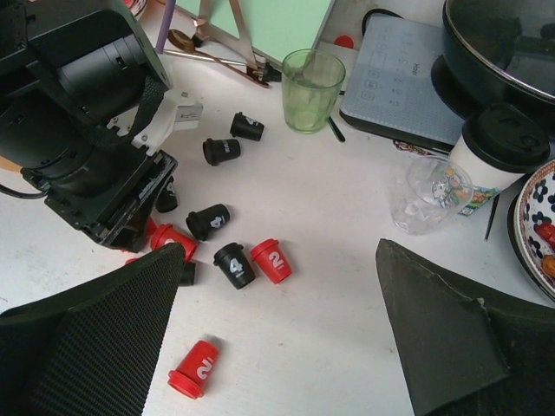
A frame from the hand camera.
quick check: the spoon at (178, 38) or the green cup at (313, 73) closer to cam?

Pretty sure it's the green cup.

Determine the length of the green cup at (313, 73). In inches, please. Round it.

Roughly 4 inches.

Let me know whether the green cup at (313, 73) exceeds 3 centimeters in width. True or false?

True

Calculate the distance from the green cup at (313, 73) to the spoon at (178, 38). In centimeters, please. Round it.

Roughly 26 centimeters in a straight line.

